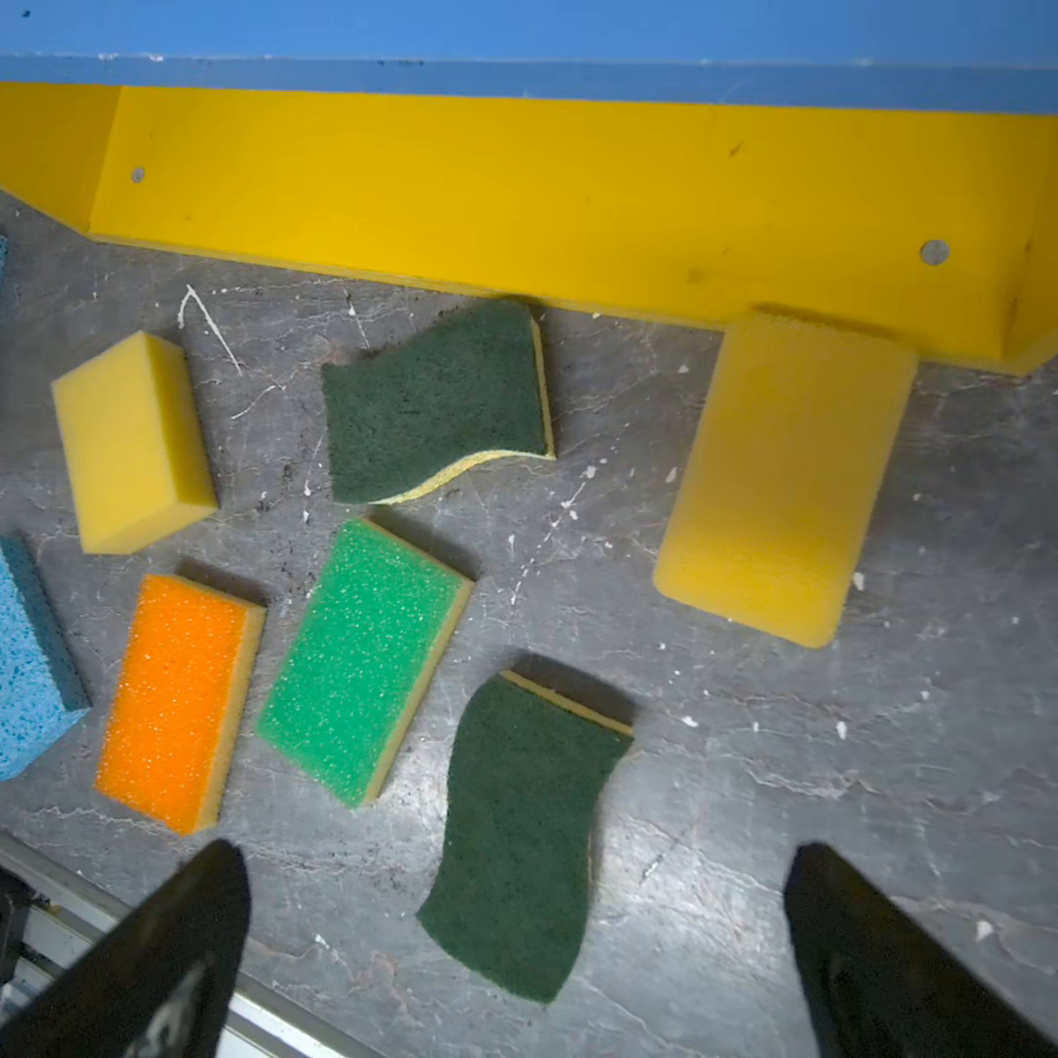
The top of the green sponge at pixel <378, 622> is 0.9 inches above the table.
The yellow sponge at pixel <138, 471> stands 1.2 inches high.
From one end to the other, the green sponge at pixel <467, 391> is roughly 4.4 inches.
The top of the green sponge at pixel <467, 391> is 1.0 inches above the table.
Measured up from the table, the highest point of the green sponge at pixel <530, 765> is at 1.0 inches.
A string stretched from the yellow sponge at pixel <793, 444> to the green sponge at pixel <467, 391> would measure 5.5 inches.
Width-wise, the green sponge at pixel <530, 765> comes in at 2.5 inches.
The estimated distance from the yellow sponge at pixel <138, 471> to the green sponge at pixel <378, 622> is 6.3 inches.
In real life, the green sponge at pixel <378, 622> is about 4.5 inches long.
